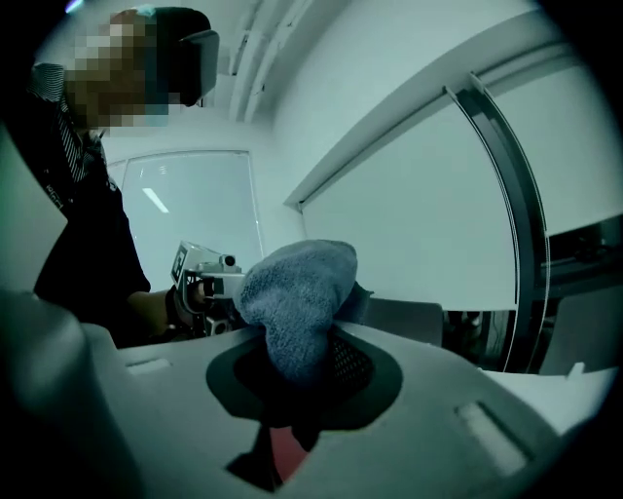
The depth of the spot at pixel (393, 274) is 26.4 inches.
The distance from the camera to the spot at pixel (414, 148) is 18.3 inches.
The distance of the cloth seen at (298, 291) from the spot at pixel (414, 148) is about 28.3 inches.
